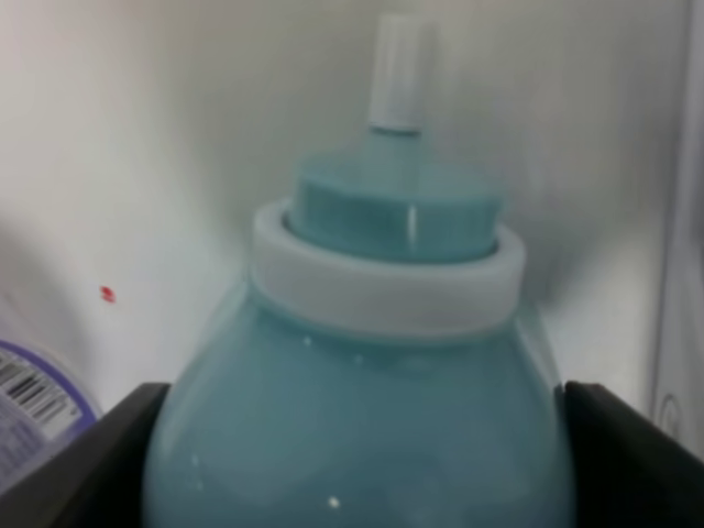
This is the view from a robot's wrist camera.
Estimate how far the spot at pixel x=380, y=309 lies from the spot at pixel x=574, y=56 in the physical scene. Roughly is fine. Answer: About 7 centimetres, straight-line.
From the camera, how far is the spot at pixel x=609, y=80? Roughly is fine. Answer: 13 centimetres or so.
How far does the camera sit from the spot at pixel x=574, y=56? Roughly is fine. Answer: Roughly 13 centimetres from the viewpoint.
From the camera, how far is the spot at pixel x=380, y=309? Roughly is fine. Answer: It's about 15 centimetres away.
